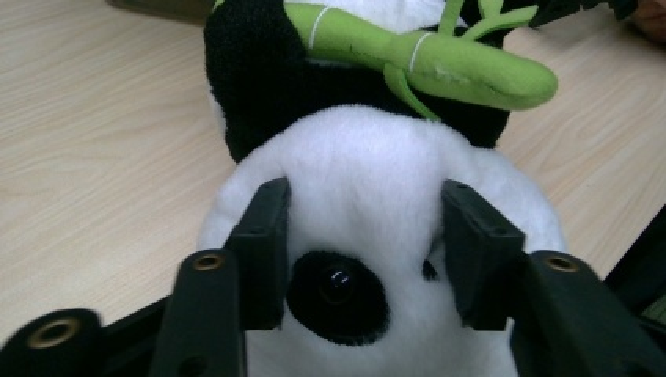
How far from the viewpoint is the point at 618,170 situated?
0.23m

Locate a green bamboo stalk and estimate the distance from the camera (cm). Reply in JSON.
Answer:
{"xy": [440, 65], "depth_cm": 11.3}

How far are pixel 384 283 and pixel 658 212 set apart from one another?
9.78 inches

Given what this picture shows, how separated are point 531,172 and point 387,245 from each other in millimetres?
182

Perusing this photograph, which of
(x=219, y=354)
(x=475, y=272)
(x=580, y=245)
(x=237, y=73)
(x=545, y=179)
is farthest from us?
(x=545, y=179)

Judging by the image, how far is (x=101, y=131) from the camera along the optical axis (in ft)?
0.73

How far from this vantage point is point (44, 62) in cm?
25.2

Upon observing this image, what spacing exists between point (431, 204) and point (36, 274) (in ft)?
0.66

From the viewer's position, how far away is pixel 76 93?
238 millimetres

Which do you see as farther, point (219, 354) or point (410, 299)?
point (410, 299)

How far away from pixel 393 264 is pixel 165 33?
28.1 cm

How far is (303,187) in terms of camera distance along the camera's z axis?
0.329 feet

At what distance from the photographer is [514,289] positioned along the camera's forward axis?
7.2 cm

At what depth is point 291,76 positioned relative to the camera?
0.447ft

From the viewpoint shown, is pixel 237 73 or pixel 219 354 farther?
pixel 237 73

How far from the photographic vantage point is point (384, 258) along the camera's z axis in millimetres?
95

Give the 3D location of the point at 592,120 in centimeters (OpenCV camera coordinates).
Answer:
(19.9, -5.3, 25.8)

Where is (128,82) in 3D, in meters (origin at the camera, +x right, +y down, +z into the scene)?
(-0.149, -0.077, 0.246)
